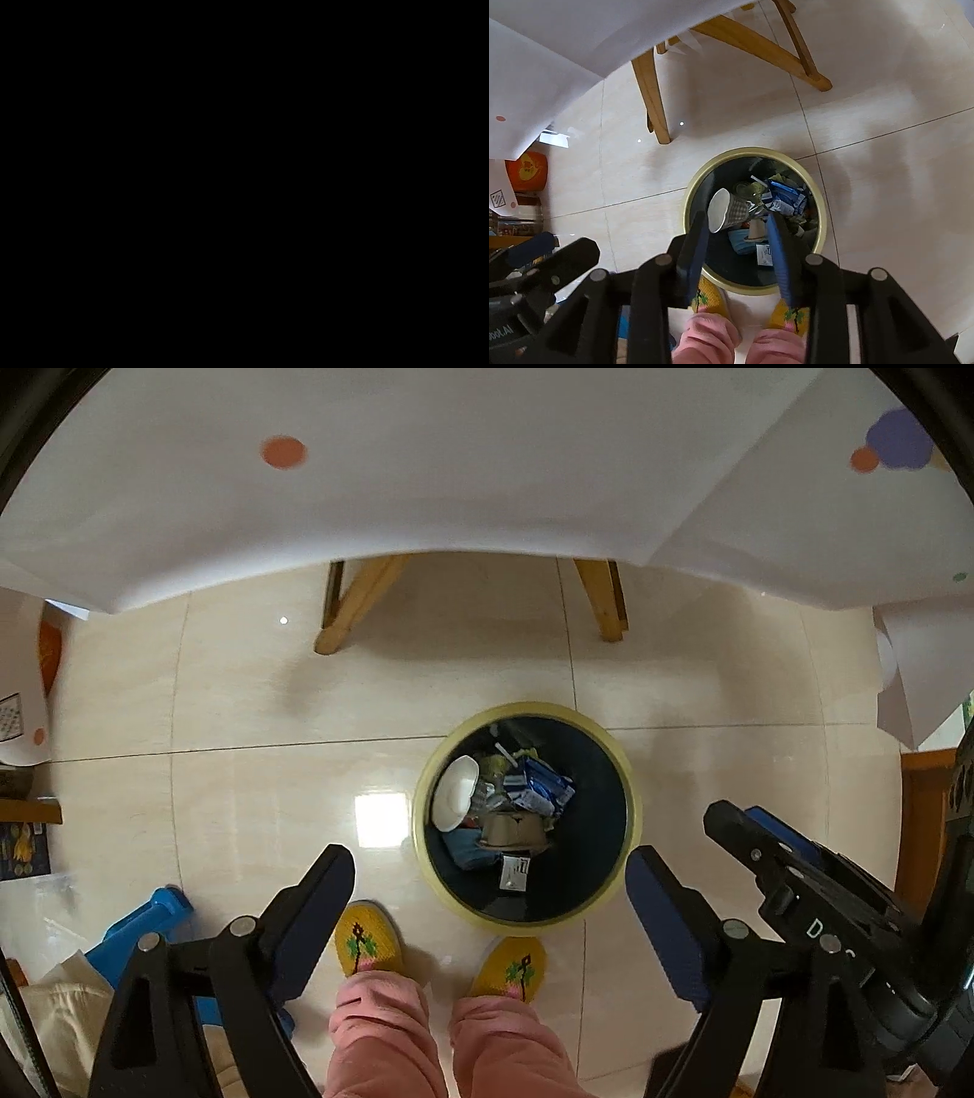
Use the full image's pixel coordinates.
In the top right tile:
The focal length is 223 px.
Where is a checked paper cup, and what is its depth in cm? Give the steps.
Position in the image: (725, 210)
Opposite edges: (719, 189), (732, 226)
Span in pixels = √((732 - 719)² + (226 - 189)²) = 39 px
Actual span ≈ 8.2 cm
Depth = focal length · actual span / span in pixels = 223 · 8.2 / 39 = 46.9 cm
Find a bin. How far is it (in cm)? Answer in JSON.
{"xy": [754, 151], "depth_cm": 34.5}
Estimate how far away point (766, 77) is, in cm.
62.3
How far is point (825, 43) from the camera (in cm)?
58.3
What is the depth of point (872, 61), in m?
0.530
